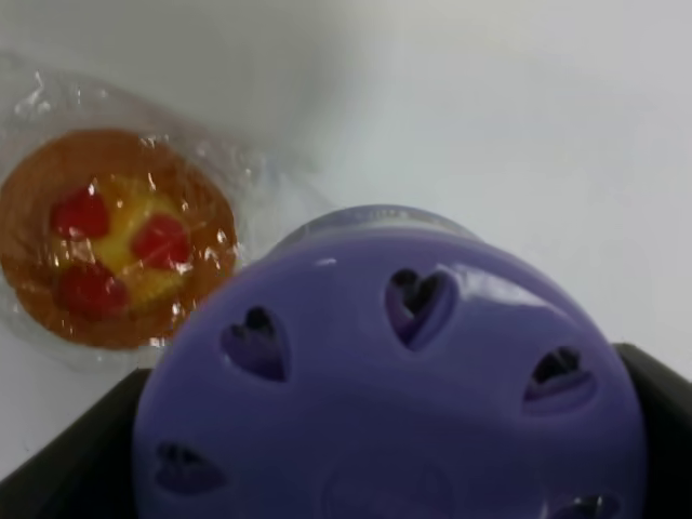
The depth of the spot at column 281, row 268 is 8.5 centimeters.
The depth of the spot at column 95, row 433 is 8.8 centimeters.
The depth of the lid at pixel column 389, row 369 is 8.5 centimeters.
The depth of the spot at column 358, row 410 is 8.6 centimeters.
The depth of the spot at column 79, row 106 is 21.7 centimeters.
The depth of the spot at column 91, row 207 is 20.1 centimeters.
